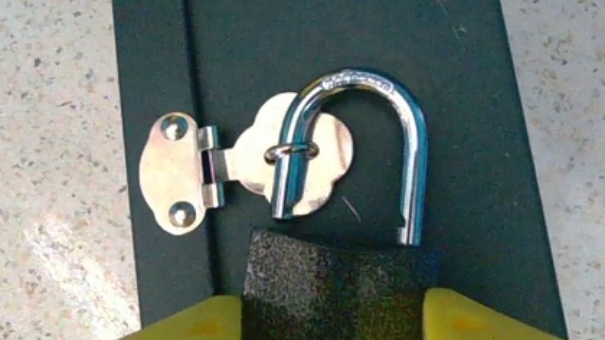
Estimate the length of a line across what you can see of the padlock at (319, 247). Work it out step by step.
Actual size ≈ 3.1 cm
Edge pixels: (251, 240), (435, 261)
Size in pixels = √((435 − 251)² + (261 − 240)²) = 185 px
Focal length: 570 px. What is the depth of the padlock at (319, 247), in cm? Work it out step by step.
Distance from the camera = focal length × actual size ÷ size in pixels = 570 × 3.1 ÷ 185 = 9.6 cm
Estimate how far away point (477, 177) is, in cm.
10.9
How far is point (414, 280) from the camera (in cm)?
9.1
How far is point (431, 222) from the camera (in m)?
0.109
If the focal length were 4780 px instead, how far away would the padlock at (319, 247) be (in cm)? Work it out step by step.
Distance from the camera = focal length × actual size ÷ size in pixels = 4780 × 3.1 ÷ 185 = 80.1 cm
